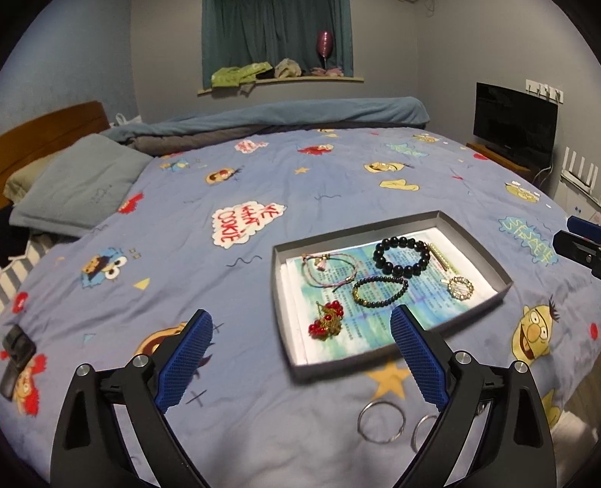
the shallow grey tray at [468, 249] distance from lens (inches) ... 11.7
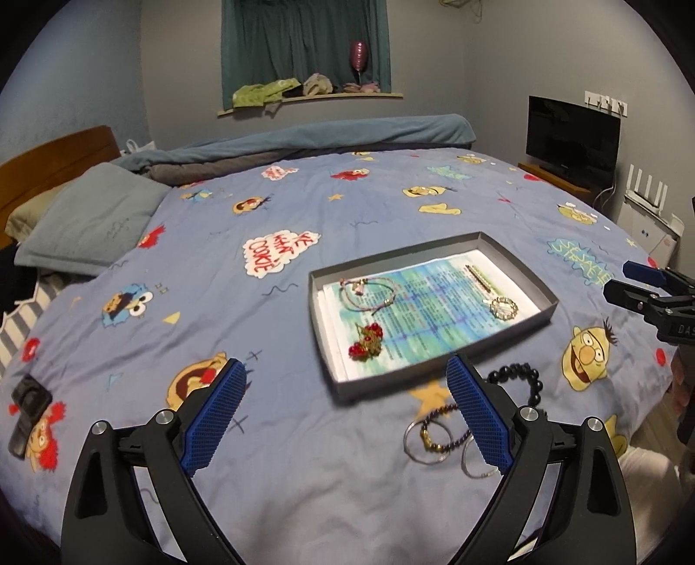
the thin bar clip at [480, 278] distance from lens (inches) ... 14.2
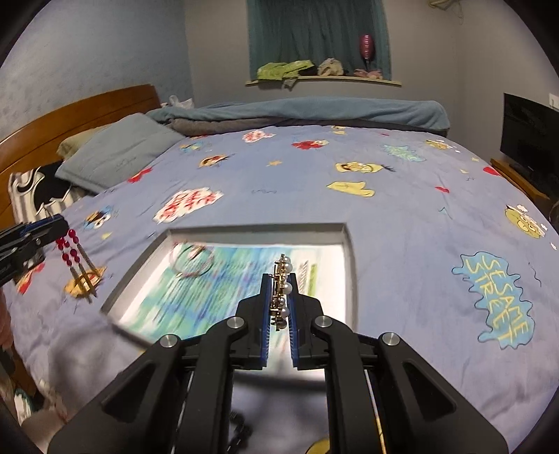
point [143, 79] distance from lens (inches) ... 48.4
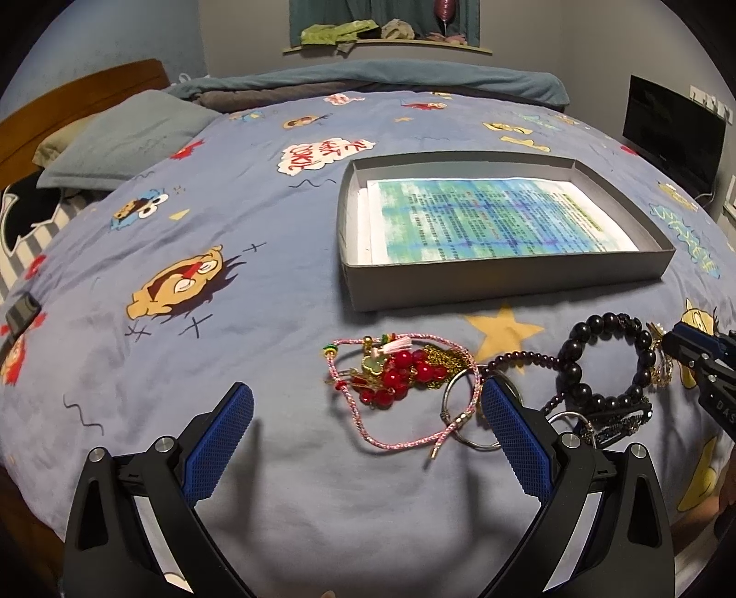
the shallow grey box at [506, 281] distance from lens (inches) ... 6.2
